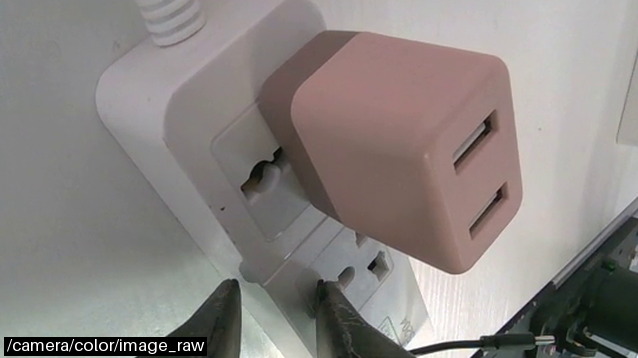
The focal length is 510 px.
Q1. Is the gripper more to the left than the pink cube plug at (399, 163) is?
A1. yes

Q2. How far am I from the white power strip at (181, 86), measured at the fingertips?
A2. The fingertips are 0.072 m from the white power strip at (181, 86).

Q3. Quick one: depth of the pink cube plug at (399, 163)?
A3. 0.085 m or so.

